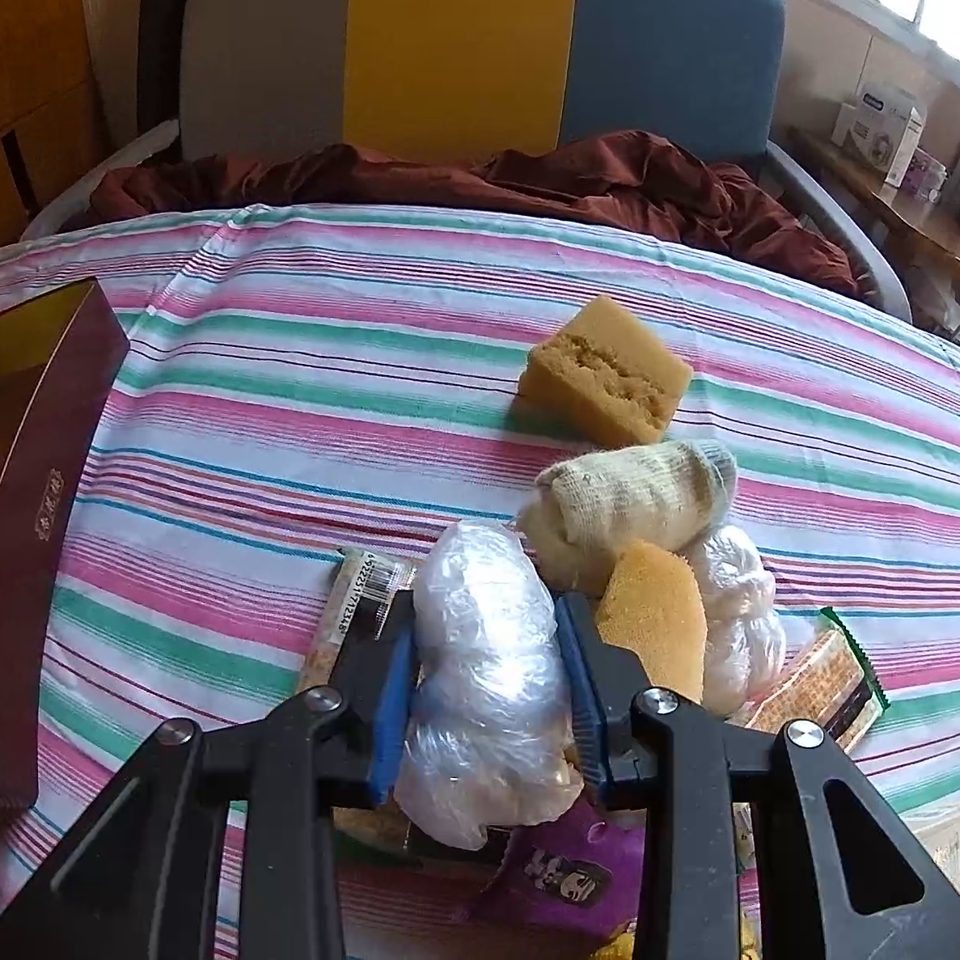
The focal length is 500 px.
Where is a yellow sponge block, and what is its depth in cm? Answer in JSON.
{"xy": [606, 374], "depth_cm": 21.4}
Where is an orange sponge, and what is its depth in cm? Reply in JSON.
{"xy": [655, 613], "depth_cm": 12.7}
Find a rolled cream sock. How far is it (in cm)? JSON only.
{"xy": [635, 492], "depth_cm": 15.1}
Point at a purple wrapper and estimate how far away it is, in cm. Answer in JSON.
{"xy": [562, 872], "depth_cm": 9.8}
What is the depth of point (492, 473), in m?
0.214
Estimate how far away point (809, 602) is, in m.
0.187
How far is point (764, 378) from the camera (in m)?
0.267
